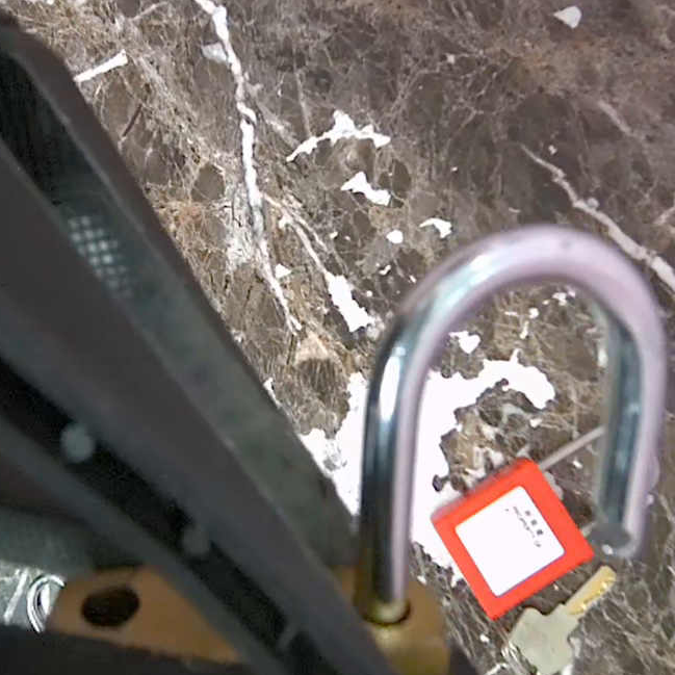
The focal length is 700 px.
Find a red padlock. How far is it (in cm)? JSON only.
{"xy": [509, 536], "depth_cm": 26.4}
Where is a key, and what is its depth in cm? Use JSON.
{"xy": [557, 626], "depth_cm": 27.4}
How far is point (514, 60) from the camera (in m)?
0.30
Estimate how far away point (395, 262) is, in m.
0.30
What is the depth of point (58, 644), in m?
0.07
